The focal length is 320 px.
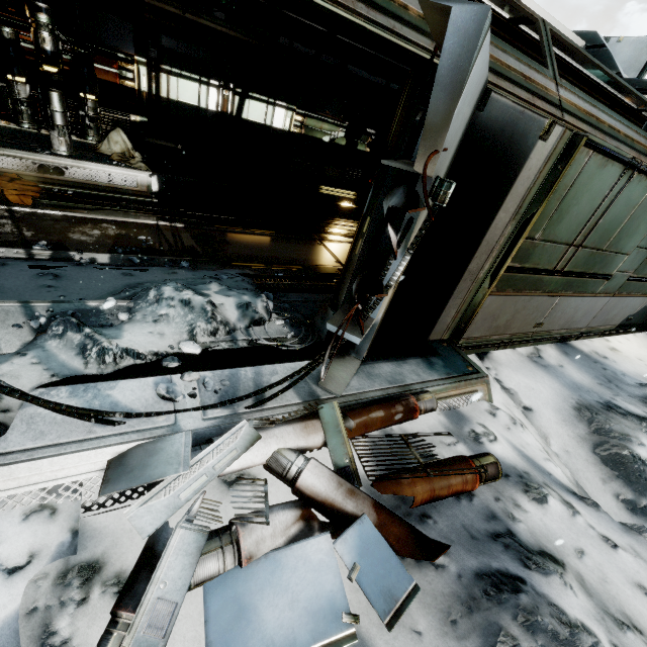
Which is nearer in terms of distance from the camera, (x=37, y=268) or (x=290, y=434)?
(x=290, y=434)

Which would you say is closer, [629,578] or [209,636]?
[209,636]

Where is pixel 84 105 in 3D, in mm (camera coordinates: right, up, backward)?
(-4833, 4404, -6539)

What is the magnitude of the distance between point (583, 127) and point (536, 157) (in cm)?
93

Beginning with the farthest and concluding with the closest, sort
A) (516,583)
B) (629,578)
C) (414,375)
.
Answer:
(414,375), (629,578), (516,583)

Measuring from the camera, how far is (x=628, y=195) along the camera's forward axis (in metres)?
4.11

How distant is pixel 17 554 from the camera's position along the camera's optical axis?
1809mm

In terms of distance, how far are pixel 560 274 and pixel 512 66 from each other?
2848 mm

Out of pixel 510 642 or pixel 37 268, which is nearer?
pixel 510 642

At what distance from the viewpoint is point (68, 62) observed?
7180 mm

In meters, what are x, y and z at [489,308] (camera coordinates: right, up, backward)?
(2.25, 0.20, -4.38)

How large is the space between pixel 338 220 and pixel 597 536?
8797 millimetres

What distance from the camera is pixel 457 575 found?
7.37ft

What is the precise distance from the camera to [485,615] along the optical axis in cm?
207

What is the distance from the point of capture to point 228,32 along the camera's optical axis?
702 centimetres

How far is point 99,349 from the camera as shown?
8.62 feet

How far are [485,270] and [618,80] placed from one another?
3.28 meters

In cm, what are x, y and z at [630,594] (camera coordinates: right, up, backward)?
(221, -195, -233)

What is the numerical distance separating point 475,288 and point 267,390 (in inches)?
120

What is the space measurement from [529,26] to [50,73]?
27.4ft

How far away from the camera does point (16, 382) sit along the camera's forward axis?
7.68 feet

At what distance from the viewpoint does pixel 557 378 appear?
5.11 metres

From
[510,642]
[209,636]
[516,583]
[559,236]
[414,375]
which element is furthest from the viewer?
[559,236]
